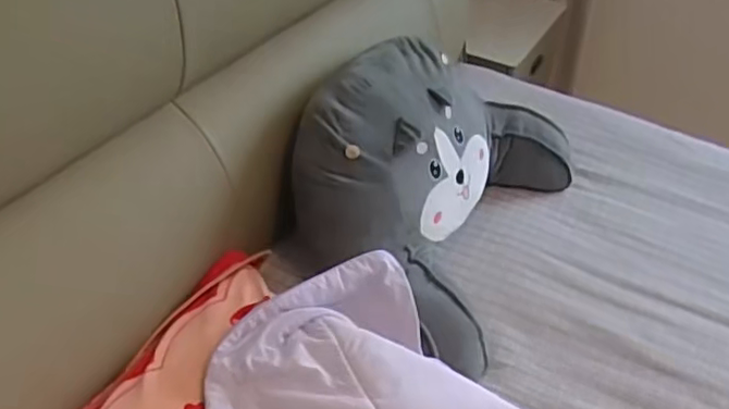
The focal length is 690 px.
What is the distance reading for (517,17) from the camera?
230.5cm

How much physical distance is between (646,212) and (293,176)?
2.362 ft

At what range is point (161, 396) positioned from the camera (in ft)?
2.693

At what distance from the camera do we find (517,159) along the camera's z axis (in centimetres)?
130.1

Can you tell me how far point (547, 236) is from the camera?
124.9 cm

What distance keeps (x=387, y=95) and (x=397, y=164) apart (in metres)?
0.128

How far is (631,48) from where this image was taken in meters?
2.384

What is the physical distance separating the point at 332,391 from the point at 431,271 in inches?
10.67

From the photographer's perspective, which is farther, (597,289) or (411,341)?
(597,289)

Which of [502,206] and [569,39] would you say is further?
[569,39]

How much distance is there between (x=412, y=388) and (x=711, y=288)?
641 mm

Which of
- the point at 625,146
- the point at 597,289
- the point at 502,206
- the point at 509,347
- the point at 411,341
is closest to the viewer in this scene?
the point at 411,341

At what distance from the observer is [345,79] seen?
3.479ft

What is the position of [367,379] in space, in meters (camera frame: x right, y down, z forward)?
(0.003, 0.213, 0.841)

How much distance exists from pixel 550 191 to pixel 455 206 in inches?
11.43

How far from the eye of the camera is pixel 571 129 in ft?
4.866

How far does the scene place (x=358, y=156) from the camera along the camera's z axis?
0.996m

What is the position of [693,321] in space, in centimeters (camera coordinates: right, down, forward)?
(52.4, 18.6, 109.9)

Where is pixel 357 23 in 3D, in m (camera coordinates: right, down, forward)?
(-0.014, -0.352, 1.341)

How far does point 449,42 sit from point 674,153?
1.891 ft

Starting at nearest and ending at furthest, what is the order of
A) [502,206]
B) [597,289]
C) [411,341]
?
[411,341], [597,289], [502,206]

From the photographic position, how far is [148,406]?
0.811 meters

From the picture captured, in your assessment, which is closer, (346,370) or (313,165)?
(346,370)
